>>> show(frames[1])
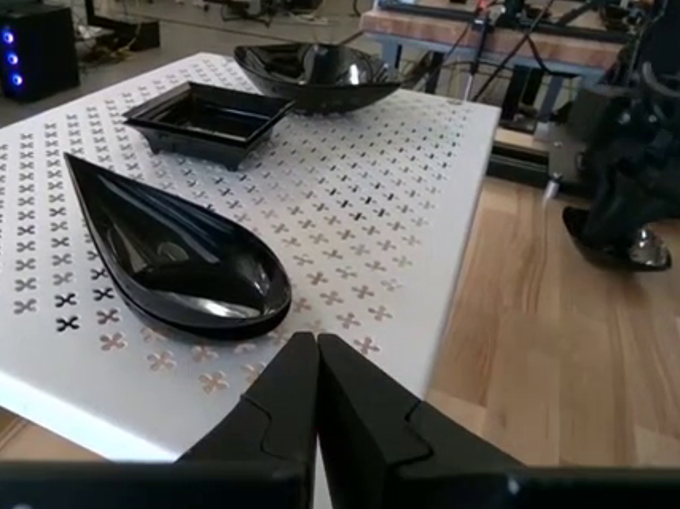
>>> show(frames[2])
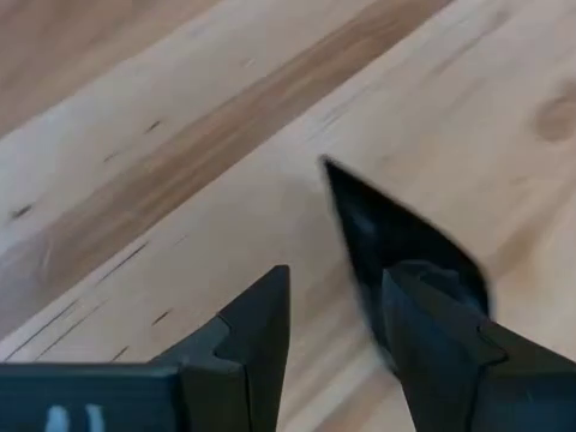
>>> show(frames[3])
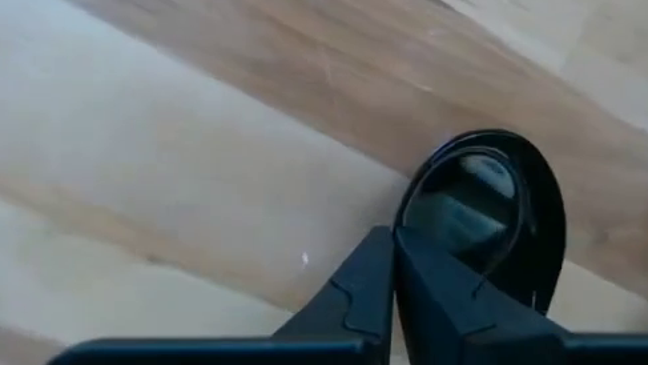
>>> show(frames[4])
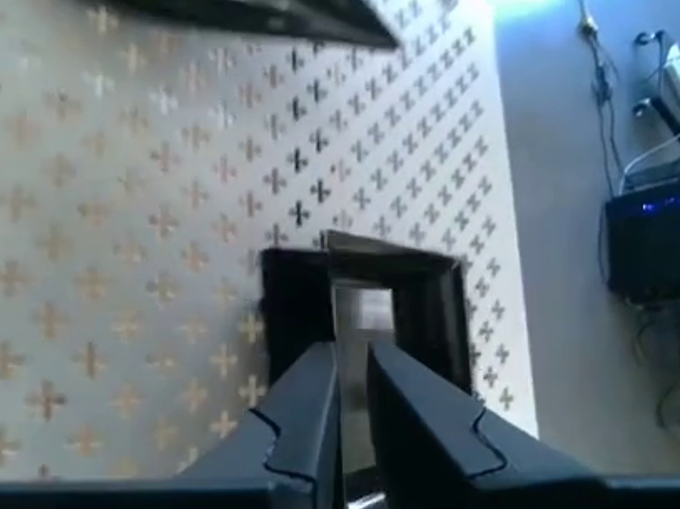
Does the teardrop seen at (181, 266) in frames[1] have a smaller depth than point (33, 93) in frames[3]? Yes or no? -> no
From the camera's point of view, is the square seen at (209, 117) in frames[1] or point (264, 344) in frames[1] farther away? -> the square seen at (209, 117) in frames[1]
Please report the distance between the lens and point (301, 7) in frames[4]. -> 0.136 m
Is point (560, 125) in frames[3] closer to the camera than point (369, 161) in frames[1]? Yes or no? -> yes
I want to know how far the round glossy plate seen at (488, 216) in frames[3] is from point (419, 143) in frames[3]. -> 0.029 m
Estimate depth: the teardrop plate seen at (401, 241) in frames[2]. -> 0.120 m
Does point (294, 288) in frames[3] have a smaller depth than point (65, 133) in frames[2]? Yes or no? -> no
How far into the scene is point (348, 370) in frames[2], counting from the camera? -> 0.132 m
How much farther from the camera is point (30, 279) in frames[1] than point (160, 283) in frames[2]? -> 0.037 m
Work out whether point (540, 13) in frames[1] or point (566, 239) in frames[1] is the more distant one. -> point (540, 13) in frames[1]
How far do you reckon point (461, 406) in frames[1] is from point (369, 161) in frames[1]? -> 0.180 m
